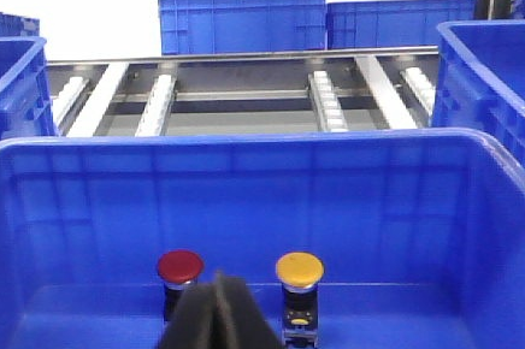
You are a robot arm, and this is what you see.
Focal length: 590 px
### From which side of the photo should a sideways-moving cover start so that the red button at (178,266) stays visible longer than the yellow button at (299,270), right or left? Return JSON.
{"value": "right"}

### To guide a person at the camera from the yellow button at (299,270) to the red button at (178,266), do I say go left or right? Return JSON.
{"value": "left"}

